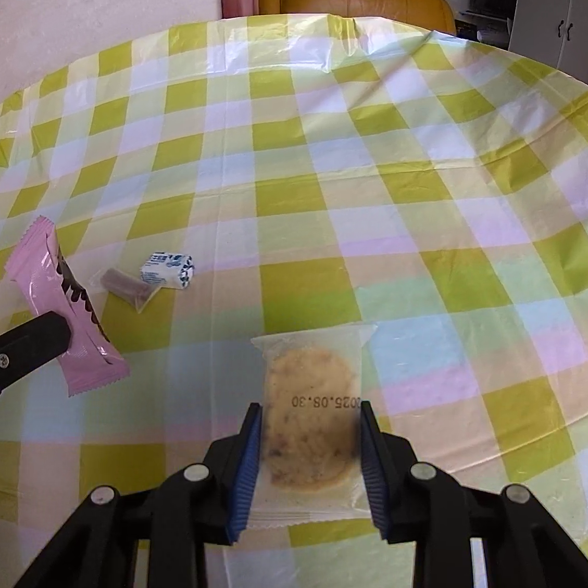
### Turned a quarter turn clockwise, would the cookie sit above the white candy at pixel 166,269 in the picture?
[A] no [B] yes
[A] no

### Ranked by vertical place in the image, with rank 1 nearest the top edge, which of the cookie or the white candy at pixel 166,269 has the lower-numbered rank?
[A] the white candy [B] the cookie
[A] the white candy

### In a horizontally flipped copy of this image, which side of the white candy at pixel 166,269 would the cookie be on, left or right?
[A] right [B] left
[B] left

